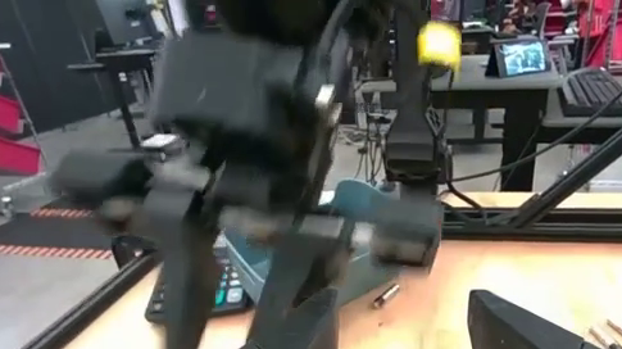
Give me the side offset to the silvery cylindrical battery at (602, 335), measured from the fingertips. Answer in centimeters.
21.3 centimeters right

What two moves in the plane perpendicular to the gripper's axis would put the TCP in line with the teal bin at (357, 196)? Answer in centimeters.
3.2 centimeters left and 8.6 centimeters down

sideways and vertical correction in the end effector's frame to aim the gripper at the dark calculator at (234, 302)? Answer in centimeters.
16.9 centimeters left and 17.7 centimeters down

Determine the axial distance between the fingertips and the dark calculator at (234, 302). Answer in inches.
12.6 inches

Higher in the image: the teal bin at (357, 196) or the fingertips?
the teal bin at (357, 196)

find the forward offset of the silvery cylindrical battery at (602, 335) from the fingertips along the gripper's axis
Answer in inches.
9.8 inches

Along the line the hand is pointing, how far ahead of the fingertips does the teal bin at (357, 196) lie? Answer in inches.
17.3 inches

